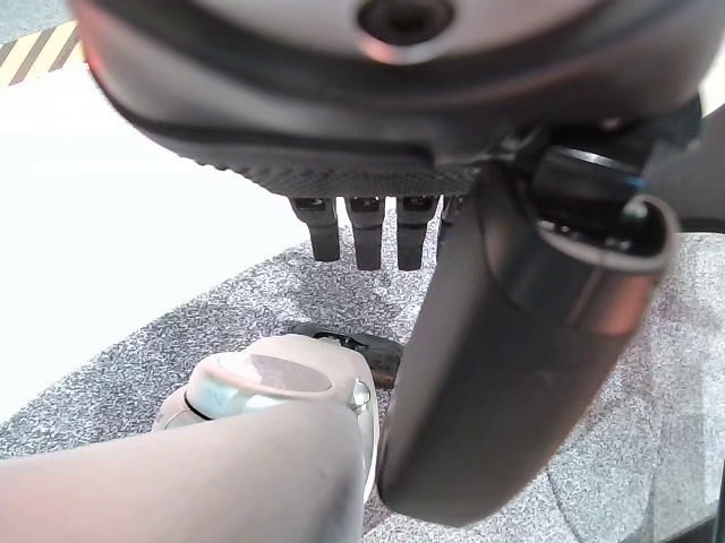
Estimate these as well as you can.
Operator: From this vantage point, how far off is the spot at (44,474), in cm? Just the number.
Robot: 6.9
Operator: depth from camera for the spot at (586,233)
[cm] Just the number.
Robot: 5.6
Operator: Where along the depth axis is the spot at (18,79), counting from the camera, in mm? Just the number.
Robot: 499
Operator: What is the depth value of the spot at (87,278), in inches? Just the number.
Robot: 18.7
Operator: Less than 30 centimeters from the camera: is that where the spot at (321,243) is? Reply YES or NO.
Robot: YES.
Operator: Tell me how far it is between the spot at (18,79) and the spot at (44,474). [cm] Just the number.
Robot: 72.8
